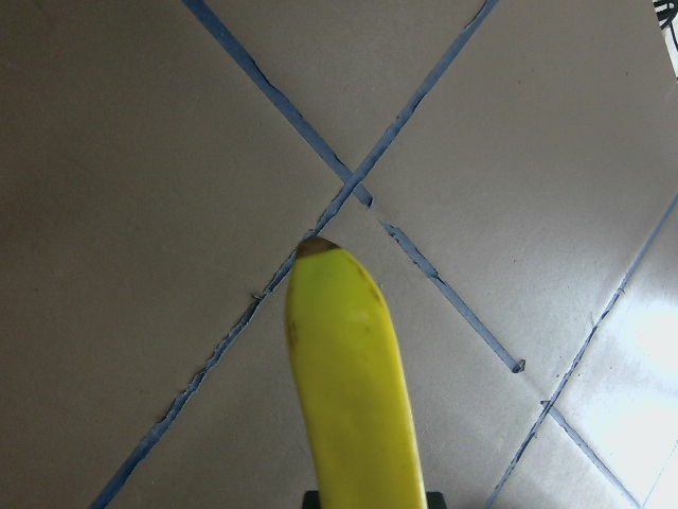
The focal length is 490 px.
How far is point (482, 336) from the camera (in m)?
0.493
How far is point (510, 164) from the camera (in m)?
0.463
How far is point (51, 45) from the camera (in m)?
0.256
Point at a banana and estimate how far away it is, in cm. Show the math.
Location: (342, 344)
Edges: (296, 387), (400, 366)
Size in the image = √((400 - 296)² + (387 - 366)²) = 106 px
True size ≈ 3.2 cm
Depth = focal length × true size / size in the image = 490 × 3.2 / 106 = 14.8 cm
